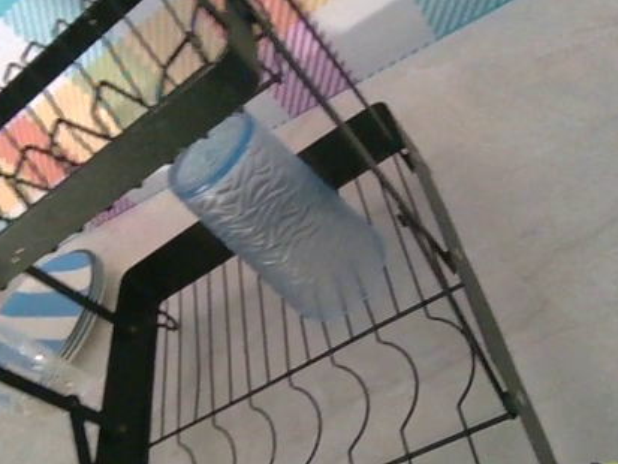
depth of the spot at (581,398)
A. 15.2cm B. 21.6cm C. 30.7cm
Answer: C. 30.7cm
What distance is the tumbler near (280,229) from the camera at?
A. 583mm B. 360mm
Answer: B. 360mm
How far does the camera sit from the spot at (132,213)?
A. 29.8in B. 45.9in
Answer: A. 29.8in
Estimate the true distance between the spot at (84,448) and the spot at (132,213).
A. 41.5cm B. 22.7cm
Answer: A. 41.5cm
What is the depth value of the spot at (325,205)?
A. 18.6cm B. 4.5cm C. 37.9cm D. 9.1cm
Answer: C. 37.9cm
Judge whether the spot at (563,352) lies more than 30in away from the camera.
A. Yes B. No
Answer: B. No
